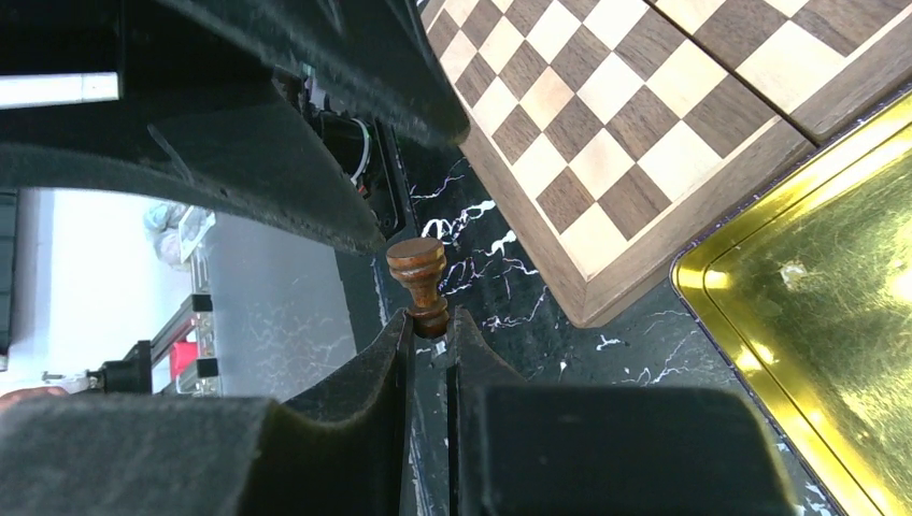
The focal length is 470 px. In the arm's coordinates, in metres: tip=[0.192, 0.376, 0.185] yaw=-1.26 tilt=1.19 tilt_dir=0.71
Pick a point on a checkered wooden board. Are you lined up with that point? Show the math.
Checkered wooden board: at (615, 118)
Spot straight below the gripper: (644, 323)
Error right in the picture: about 0.005 m (measured in the arm's xy plane; from this camera angle, the point appears left of the landing spot)
Error up in the picture: about 0.113 m
Picture right, in the arm's axes = (cos(yaw), sin(yaw)) = (cos(-1.26), sin(-1.26)) = (0.306, -0.952)
Picture up, in the arm's axes = (-sin(yaw), cos(yaw)) = (0.952, 0.306)
Move = error right * picture right + error up * picture up = 0.005 * (0.306, -0.952) + 0.113 * (0.952, 0.306) = (0.109, 0.030) m
New position = tip + move = (0.192, 0.376) + (0.109, 0.030) = (0.301, 0.406) m
Length of the move = sqrt(0.109^2 + 0.030^2) = 0.113 m
Lined up (within 0.02 m)? 0.113 >= 0.02, so no
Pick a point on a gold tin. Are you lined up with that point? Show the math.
Gold tin: at (793, 282)
Spot straight below the gripper: (644, 323)
Error right in the picture: about 0.075 m
Error up in the picture: about 0.017 m
Picture right, in the arm's axes = (cos(yaw), sin(yaw)) = (cos(-1.26), sin(-1.26)) = (0.306, -0.952)
Picture up, in the arm's axes = (-sin(yaw), cos(yaw)) = (0.952, 0.306)
Move = error right * picture right + error up * picture up = 0.075 * (0.306, -0.952) + 0.017 * (0.952, 0.306) = (0.039, -0.066) m
New position = tip + move = (0.192, 0.376) + (0.039, -0.066) = (0.231, 0.310) m
Length of the move = sqrt(0.039^2 + (-0.066)^2) = 0.077 m
Lined up (within 0.02 m)? 0.077 >= 0.02, so no
